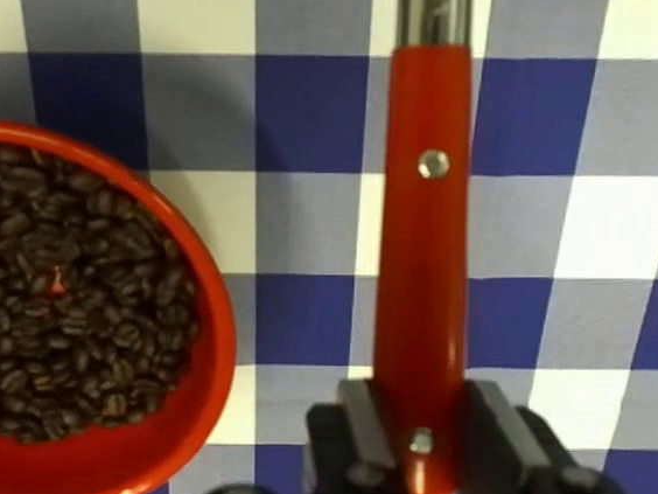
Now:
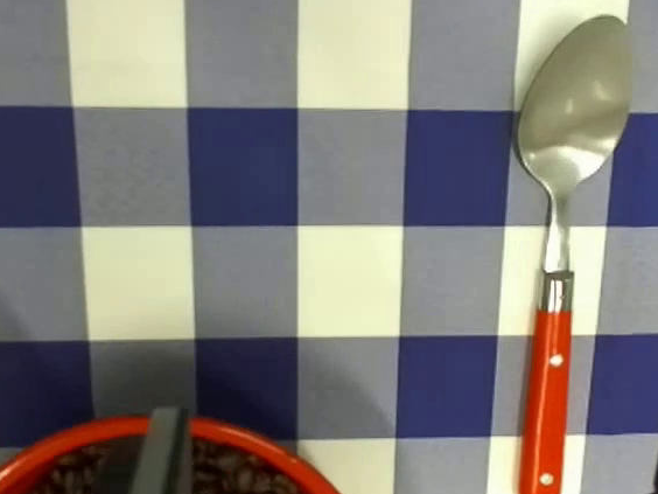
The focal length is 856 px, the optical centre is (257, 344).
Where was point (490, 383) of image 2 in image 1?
[361, 112]
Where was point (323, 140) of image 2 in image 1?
out of view
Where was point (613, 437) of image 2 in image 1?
[498, 179]
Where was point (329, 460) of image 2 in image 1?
[186, 194]
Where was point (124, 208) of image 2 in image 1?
out of view
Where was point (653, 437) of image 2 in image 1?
[540, 182]
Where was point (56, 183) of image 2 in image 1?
out of view
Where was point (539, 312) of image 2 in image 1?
[414, 28]
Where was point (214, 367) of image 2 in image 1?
[52, 86]
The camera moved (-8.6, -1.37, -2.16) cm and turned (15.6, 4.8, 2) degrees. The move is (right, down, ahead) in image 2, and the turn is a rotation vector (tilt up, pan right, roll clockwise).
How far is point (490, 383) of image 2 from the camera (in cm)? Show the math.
Match in image 1: (361, 112)
Lens distortion: small
Without the rotation = (361, 112) rotated by (-15.6, -4.8, -2) degrees = (282, 349)
Shift in x = 282 - 490 = -208 px
Pixels from centre = 282 - 257 = 25 px
Depth = (focal length · move right - pixels from centre · move ahead) / shift = (856 · (-8.6) - 25 · (-2.16)) / (-208) = (-7361.6 - (-54)) / (-208) = -7307.6 / (-208) = 35.1 cm
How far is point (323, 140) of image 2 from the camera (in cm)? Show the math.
Match in image 1: out of view, so can't triangulate
Depth ≈ 32.1 cm
